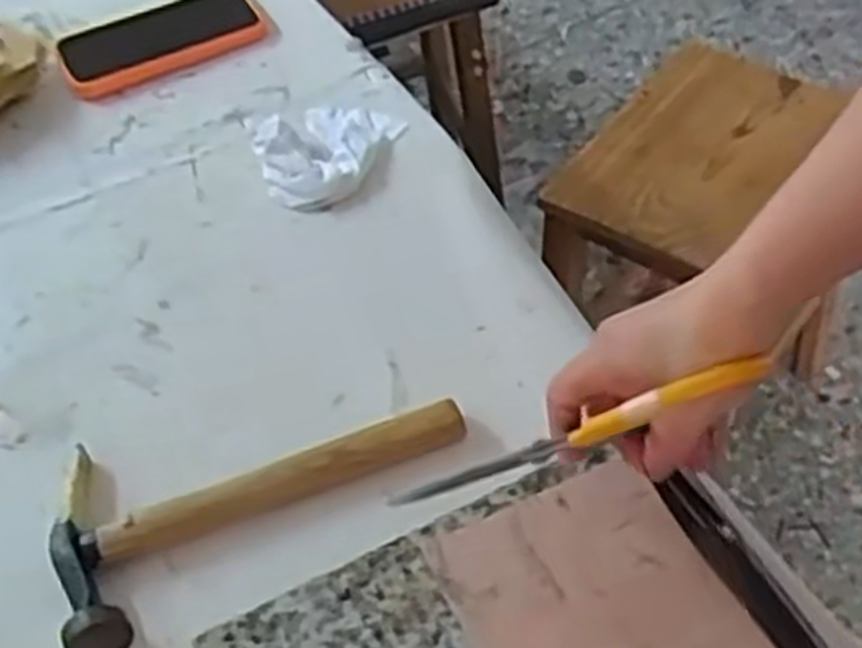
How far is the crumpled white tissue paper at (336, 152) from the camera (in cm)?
81.3
